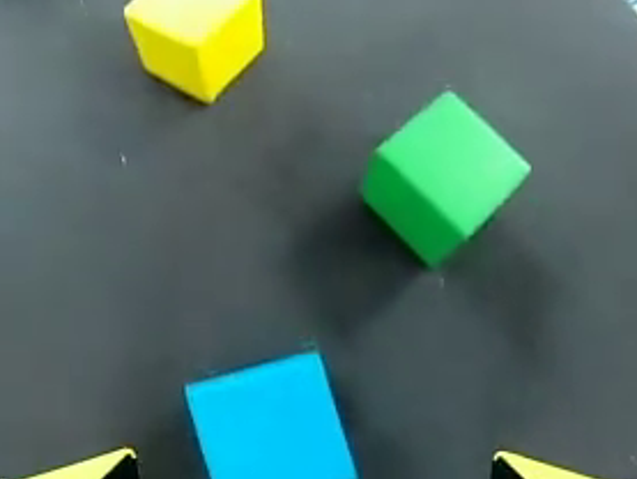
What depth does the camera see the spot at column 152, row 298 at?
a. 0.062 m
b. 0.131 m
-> b. 0.131 m
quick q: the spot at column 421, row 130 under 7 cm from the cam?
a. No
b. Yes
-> a. No
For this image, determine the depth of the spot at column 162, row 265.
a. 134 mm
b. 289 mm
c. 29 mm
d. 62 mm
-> a. 134 mm
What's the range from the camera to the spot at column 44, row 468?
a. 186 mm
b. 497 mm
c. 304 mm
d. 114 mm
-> d. 114 mm
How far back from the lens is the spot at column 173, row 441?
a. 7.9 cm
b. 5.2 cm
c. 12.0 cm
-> c. 12.0 cm
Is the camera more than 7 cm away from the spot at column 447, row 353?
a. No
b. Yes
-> b. Yes
